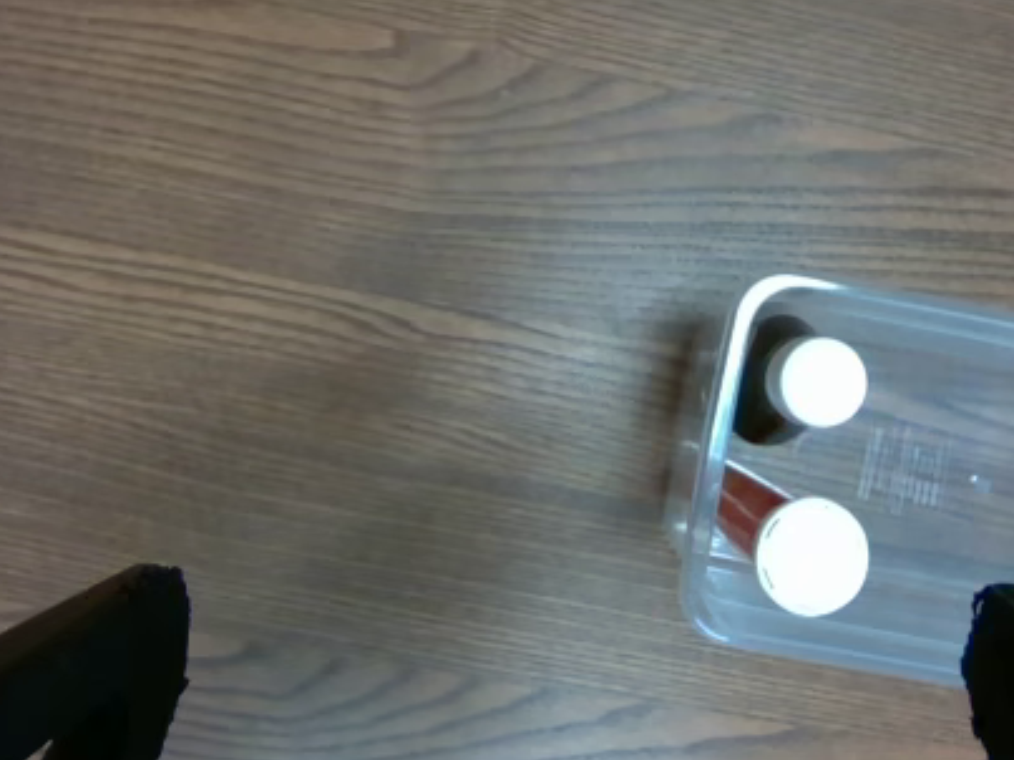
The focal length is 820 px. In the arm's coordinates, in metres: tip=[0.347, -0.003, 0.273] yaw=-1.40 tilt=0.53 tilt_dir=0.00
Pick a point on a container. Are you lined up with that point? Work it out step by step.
Container: pixel (954, 459)
Going straight down, the gripper lands at: (512, 435)
Offset right in the image ≈ 0.212 m
Offset up in the image ≈ -0.011 m
Image right, in the arm's axes = (cos(yaw), sin(yaw)) = (cos(-1.40), sin(-1.40)) = (0.170, -0.985)
Image up, in the arm's axes = (-sin(yaw), cos(yaw)) = (0.985, 0.170)
Move = offset right × image right + offset up × image up = 0.212 × (0.170, -0.985) + (-0.011) × (0.985, 0.170) = (0.025, -0.211) m
Goal = tip + move = (0.347, -0.003) + (0.025, -0.211) = (0.372, -0.214) m
Distance to move = √(0.025² + (-0.211)²) = 0.212 m
Lined up (within 0.02 m)? 0.212 ≥ 0.02, so no
